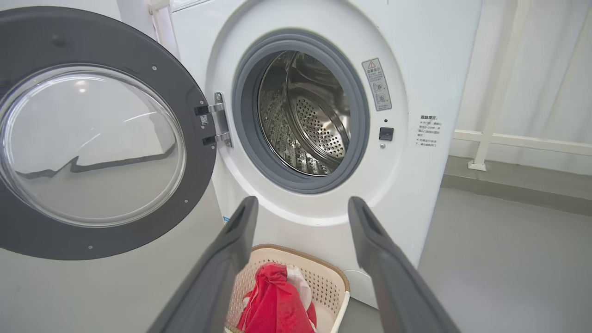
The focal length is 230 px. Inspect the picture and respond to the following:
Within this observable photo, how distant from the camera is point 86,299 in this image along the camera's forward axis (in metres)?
0.641

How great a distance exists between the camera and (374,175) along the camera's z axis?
42.6cm

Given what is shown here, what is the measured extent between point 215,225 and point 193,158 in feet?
1.511

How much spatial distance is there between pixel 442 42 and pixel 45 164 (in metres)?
0.614

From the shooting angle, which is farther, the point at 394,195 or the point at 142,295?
the point at 142,295

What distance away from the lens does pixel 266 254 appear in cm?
60.9

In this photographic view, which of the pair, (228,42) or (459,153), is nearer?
(228,42)

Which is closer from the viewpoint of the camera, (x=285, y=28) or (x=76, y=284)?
(x=285, y=28)

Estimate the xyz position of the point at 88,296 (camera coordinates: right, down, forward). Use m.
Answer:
(-0.614, 0.392, 0.649)

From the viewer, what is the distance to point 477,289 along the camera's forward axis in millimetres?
587

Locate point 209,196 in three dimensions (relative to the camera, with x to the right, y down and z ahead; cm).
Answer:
(-42.0, 15.8, 113.4)

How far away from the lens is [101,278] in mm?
710

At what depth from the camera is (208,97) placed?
0.554 meters

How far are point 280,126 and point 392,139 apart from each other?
46.3 cm

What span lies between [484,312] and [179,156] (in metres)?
0.812

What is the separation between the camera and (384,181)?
418mm

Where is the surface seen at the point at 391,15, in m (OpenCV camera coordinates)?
(0.132, -0.202, 0.302)

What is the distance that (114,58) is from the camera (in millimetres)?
388

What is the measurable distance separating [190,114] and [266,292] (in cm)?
41.4

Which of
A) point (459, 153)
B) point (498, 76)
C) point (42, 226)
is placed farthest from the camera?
point (459, 153)

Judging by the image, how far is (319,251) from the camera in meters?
0.561

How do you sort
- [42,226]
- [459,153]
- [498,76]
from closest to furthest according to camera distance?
[42,226], [498,76], [459,153]

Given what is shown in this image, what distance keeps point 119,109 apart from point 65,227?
0.232 m
